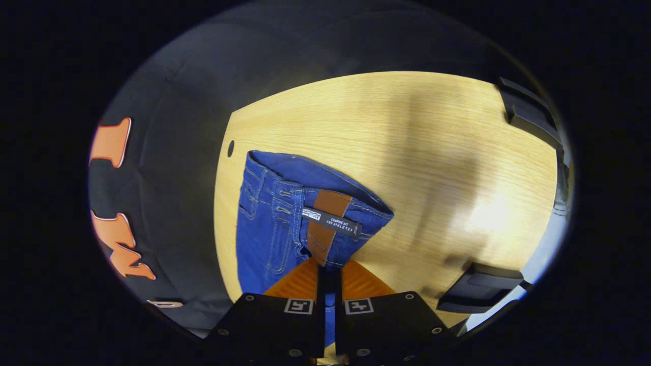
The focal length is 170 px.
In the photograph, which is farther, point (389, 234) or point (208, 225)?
point (208, 225)

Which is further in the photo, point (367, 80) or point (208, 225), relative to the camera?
point (208, 225)

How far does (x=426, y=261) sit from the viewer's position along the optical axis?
0.370 ft

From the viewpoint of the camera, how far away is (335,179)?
0.565 ft

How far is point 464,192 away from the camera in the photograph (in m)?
0.099

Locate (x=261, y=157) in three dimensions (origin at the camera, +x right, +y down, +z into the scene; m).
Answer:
(-0.117, -0.061, 0.273)

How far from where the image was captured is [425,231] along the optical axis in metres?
0.118

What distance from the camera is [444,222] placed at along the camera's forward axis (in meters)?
0.108

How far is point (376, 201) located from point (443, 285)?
122mm

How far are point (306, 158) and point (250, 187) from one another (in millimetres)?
145

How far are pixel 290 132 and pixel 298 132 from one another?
22 millimetres

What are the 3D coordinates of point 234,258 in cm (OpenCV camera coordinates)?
(-28.4, 25.0, 39.8)

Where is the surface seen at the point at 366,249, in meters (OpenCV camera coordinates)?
(0.041, 0.072, 0.152)

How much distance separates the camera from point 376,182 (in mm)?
152

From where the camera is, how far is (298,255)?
17.4 centimetres

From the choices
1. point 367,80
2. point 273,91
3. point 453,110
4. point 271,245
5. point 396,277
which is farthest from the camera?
point 273,91

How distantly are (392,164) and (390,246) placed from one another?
8.7 centimetres

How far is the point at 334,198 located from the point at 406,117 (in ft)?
0.373

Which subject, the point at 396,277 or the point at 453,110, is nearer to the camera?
the point at 453,110

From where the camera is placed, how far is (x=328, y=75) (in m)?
0.526

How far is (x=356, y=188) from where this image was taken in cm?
15.9

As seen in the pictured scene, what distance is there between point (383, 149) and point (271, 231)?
19.5 cm

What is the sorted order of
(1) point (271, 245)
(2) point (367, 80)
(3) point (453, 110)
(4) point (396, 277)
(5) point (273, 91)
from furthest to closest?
1. (5) point (273, 91)
2. (1) point (271, 245)
3. (2) point (367, 80)
4. (4) point (396, 277)
5. (3) point (453, 110)
